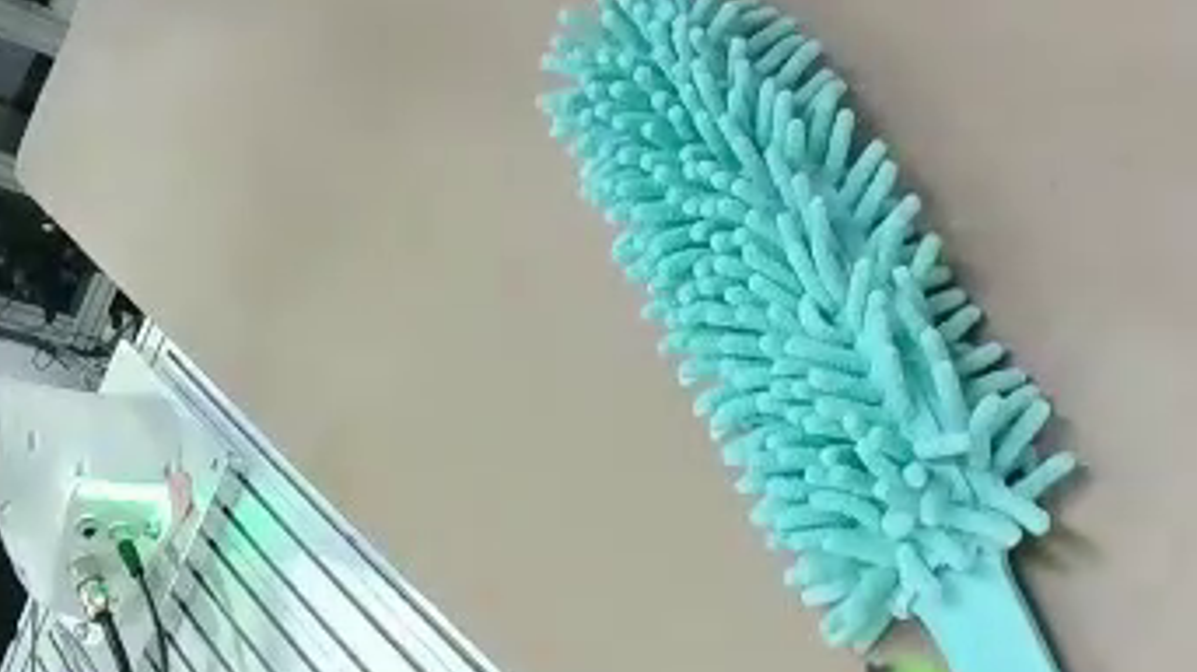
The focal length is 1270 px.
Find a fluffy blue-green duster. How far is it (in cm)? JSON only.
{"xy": [876, 421], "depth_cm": 39.9}
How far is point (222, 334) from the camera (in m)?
0.759
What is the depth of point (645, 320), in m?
0.522
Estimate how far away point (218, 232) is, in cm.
78.9
